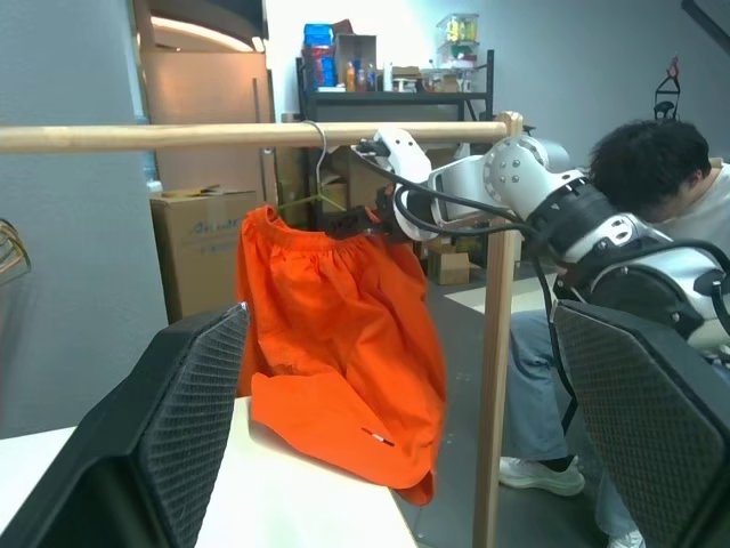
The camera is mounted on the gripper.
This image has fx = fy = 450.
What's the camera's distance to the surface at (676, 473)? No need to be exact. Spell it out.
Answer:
six centimetres
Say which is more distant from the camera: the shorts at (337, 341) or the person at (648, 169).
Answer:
the person
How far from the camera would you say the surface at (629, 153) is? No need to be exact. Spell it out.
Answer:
eighty-seven centimetres
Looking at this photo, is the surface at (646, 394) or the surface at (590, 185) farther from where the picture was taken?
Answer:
the surface at (590, 185)
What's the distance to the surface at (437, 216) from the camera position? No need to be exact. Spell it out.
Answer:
forty-one centimetres
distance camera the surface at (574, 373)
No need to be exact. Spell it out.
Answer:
ten centimetres
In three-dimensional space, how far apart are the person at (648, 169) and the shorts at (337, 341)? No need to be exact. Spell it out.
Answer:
seventy-three centimetres
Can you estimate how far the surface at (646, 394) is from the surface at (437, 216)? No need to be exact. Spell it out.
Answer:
thirty-five centimetres
